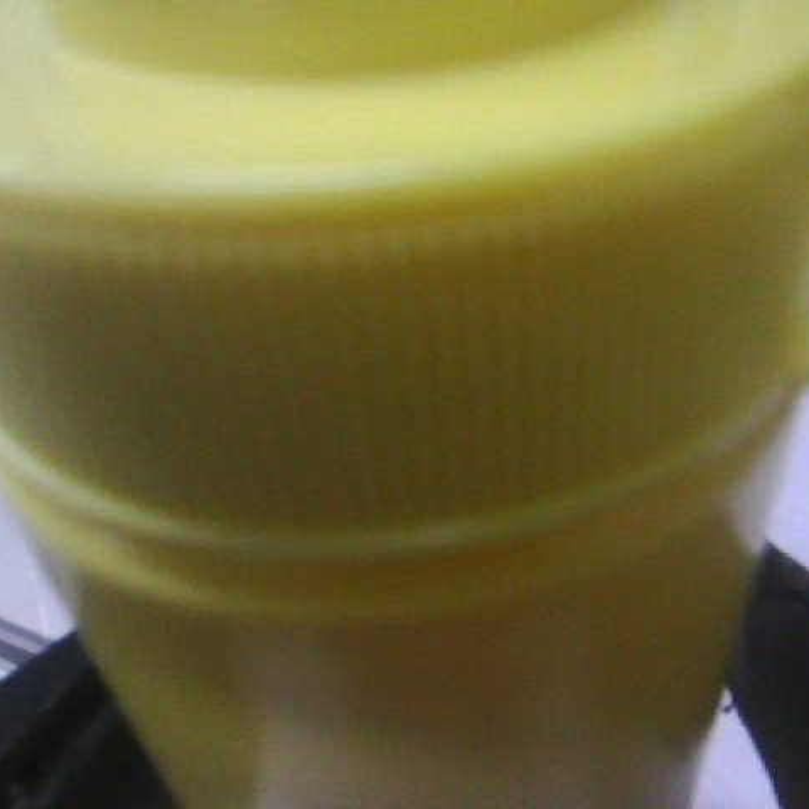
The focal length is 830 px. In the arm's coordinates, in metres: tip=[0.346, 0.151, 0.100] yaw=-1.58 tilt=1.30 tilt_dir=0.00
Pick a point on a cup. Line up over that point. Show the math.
Cup: at (381, 378)
Going straight down, the gripper lands at: (471, 612)
Gap right in the picture ~ -0.012 m
Gap up in the picture ~ 0.029 m
Picture right, in the arm's axes = (cos(yaw), sin(yaw)) = (cos(-1.58), sin(-1.58)) = (-0.009, -1.000)
Picture up, in the arm's axes = (-sin(yaw), cos(yaw)) = (1.000, -0.009)
Move = gap right * picture right + gap up * picture up = -0.012 * (-0.009, -1.000) + 0.029 * (1.000, -0.009) = (0.029, 0.012) m
New position = tip + move = (0.346, 0.151) + (0.029, 0.012) = (0.375, 0.163) m
Length of the move = sqrt(0.029**2 + 0.012**2) = 0.031 m
Lined up already (within 0.02 m)? 0.031 >= 0.02, so no
